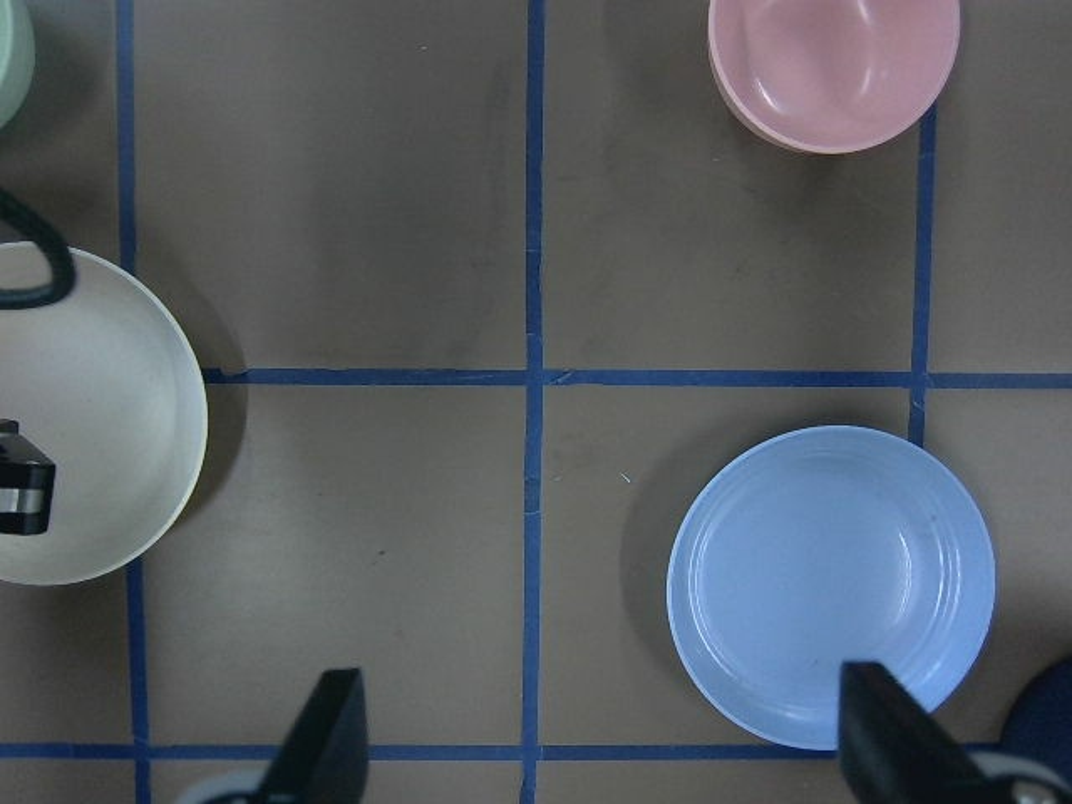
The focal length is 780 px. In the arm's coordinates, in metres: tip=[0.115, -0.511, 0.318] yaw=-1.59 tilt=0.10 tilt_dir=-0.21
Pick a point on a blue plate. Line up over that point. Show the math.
Blue plate: pixel (834, 545)
Where the gripper would land: (551, 488)
Gap right in the picture ≈ 0.176 m
Gap up in the picture ≈ -0.039 m
Picture right, in the arm's axes = (cos(yaw), sin(yaw)) = (cos(-1.59), sin(-1.59)) = (-0.019, -1.000)
Picture up, in the arm's axes = (-sin(yaw), cos(yaw)) = (1.000, -0.019)
Move = gap right * picture right + gap up * picture up = 0.176 * (-0.019, -1.000) + (-0.039) * (1.000, -0.019) = (-0.042, -0.175) m
New position = tip + move = (0.115, -0.511) + (-0.042, -0.175) = (0.073, -0.686) m
Length of the move = sqrt((-0.042)^2 + (-0.175)^2) = 0.180 m
Lined up before the move (within 0.02 m)? 0.180 >= 0.02, so no
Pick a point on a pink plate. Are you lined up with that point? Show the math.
Pink plate: pixel (824, 76)
Where the gripper would land: (551, 488)
Gap right in the picture ≈ 0.166 m
Gap up in the picture ≈ 0.244 m
Picture right, in the arm's axes = (cos(yaw), sin(yaw)) = (cos(-1.59), sin(-1.59)) = (-0.019, -1.000)
Picture up, in the arm's axes = (-sin(yaw), cos(yaw)) = (1.000, -0.019)
Move = gap right * picture right + gap up * picture up = 0.166 * (-0.019, -1.000) + 0.244 * (1.000, -0.019) = (0.241, -0.171) m
New position = tip + move = (0.115, -0.511) + (0.241, -0.171) = (0.356, -0.682) m
Length of the move = sqrt(0.241^2 + (-0.171)^2) = 0.296 m
Lined up (within 0.02 m)? 0.296 >= 0.02, so no
